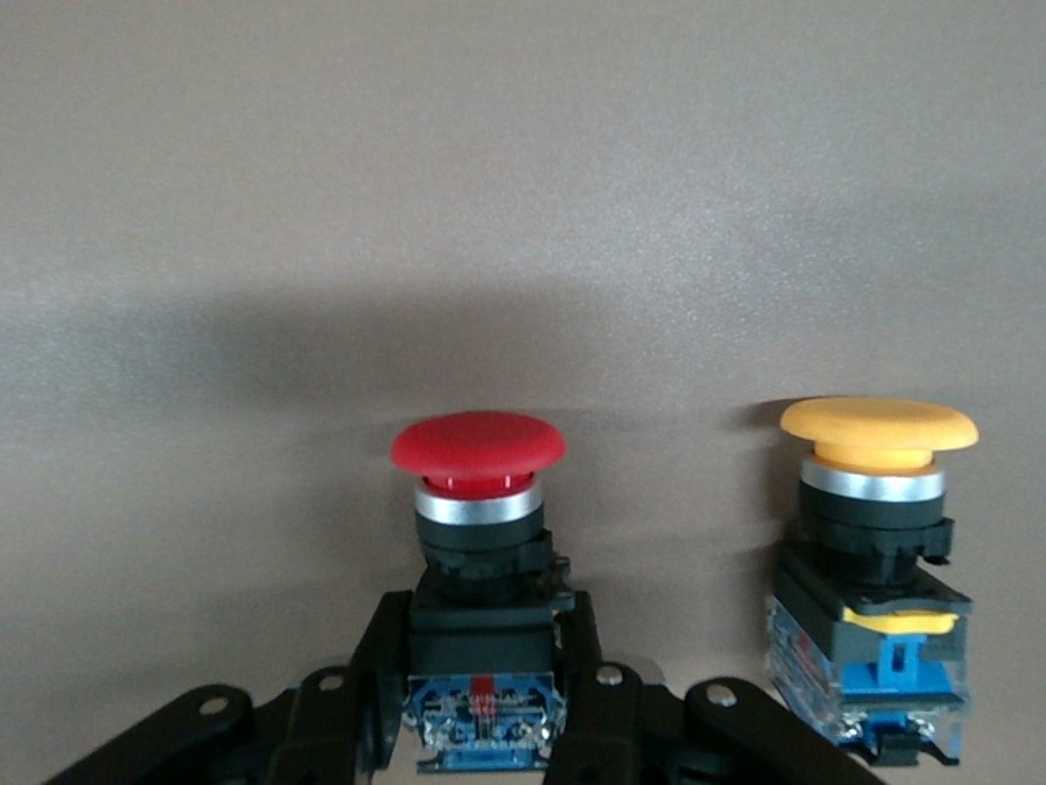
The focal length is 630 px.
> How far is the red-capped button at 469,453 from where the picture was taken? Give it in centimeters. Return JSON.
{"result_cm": 12.9}
